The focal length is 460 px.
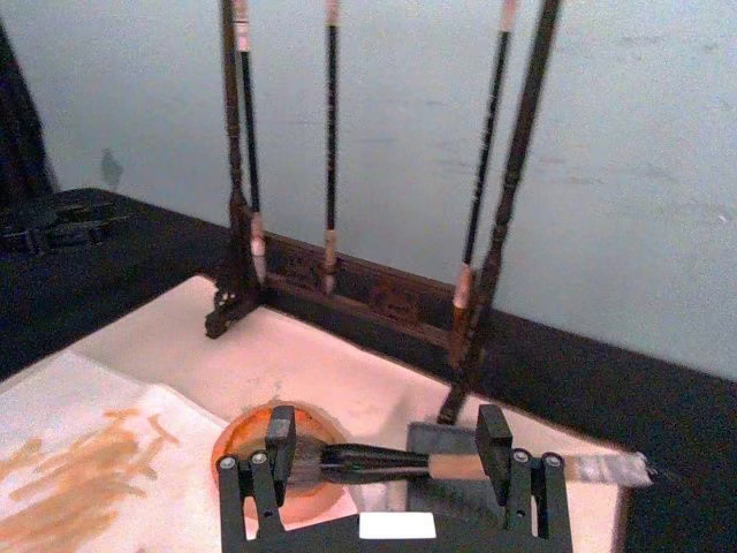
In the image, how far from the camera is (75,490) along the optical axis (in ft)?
1.024

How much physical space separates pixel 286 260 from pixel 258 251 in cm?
2.8

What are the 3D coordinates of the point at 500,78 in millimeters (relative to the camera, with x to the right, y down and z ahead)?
(83, -123, 279)

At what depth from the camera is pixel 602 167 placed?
0.423 meters

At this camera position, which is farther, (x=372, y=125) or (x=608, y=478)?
(x=372, y=125)

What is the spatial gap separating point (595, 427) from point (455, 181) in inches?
11.02

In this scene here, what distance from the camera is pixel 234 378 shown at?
1.385 ft

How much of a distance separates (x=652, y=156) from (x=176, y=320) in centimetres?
49.8

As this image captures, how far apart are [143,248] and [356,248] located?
307 mm

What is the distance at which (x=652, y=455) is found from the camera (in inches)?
14.16

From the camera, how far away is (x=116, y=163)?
799mm

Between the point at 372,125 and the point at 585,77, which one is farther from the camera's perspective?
the point at 372,125

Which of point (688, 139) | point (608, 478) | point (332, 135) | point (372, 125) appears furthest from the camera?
point (372, 125)

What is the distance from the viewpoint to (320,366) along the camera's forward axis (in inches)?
17.31

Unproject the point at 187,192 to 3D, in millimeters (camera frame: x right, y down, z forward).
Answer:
(-292, -138, 739)

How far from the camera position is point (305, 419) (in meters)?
0.355

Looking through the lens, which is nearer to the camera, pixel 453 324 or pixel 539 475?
pixel 539 475

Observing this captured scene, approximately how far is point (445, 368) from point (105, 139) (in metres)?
0.717

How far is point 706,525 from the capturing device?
0.311 metres

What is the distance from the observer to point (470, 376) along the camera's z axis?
380mm

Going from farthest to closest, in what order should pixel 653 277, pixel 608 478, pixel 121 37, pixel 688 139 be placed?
1. pixel 121 37
2. pixel 653 277
3. pixel 688 139
4. pixel 608 478

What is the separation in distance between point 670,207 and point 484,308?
213mm

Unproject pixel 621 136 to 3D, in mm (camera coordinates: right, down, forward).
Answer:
(230, -126, 404)
